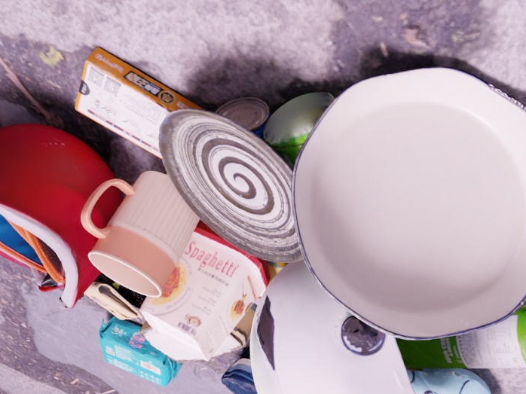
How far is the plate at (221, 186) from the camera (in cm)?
62.8
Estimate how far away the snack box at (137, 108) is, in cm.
69.2
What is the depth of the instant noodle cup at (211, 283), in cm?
77.9
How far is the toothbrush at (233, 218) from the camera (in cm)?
75.3
